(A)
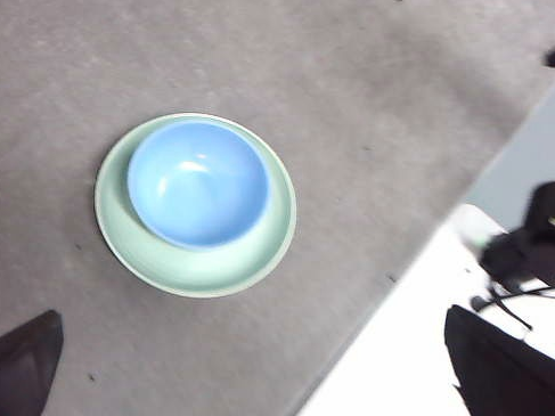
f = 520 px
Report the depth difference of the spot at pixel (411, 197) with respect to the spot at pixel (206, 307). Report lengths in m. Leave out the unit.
0.119
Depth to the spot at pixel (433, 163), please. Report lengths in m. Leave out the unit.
0.650
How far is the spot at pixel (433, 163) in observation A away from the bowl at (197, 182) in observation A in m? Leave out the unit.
0.301
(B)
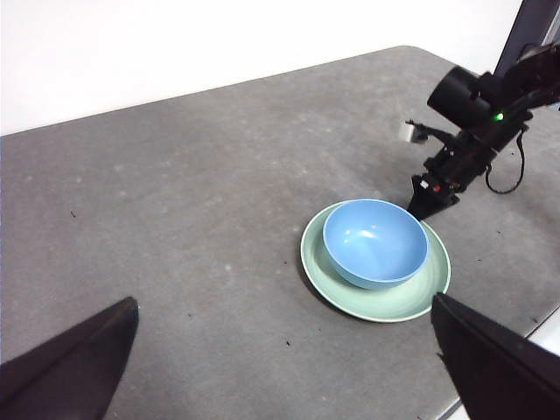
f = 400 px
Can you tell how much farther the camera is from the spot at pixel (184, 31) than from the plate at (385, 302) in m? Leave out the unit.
0.306
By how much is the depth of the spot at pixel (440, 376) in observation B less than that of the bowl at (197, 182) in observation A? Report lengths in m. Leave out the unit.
0.086
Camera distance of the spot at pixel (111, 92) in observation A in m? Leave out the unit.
0.560
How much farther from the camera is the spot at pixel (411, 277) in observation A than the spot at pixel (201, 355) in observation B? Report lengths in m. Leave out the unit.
0.135
